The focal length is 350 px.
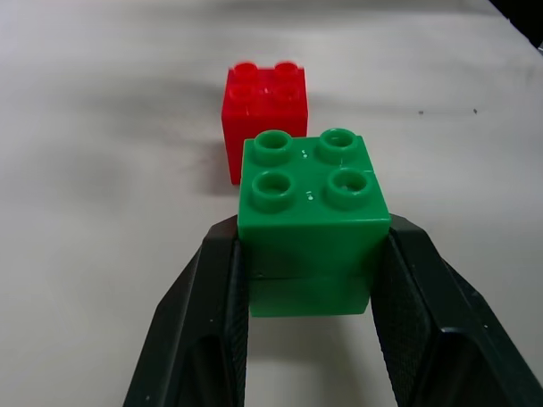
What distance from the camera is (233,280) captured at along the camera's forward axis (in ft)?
0.22

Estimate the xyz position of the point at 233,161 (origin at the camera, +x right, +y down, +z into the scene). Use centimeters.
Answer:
(-1.5, -1.6, 13.6)

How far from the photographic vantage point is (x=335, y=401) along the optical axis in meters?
0.08

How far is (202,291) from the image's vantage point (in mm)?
64

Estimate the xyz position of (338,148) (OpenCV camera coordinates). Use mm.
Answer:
(16, -14, 87)

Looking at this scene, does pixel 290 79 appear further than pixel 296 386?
Yes

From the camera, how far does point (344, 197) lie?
7.4 cm

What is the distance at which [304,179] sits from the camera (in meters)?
0.08

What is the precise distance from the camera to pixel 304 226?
0.07m

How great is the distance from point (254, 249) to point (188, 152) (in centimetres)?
9.3

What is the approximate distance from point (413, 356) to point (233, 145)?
0.09 m

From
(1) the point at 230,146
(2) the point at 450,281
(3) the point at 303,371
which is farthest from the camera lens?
(1) the point at 230,146

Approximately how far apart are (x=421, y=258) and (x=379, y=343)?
35mm

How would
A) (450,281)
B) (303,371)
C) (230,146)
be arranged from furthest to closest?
(230,146) > (303,371) > (450,281)

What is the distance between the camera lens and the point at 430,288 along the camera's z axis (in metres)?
0.06

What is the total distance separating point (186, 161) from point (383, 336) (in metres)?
0.11

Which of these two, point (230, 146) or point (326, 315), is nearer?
point (326, 315)

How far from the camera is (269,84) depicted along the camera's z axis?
0.13 metres

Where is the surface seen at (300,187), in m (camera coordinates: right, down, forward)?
(0.007, -0.004, 0.081)

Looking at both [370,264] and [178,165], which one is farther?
[178,165]

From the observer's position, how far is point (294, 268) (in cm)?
8.2

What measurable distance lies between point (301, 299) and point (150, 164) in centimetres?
9.7
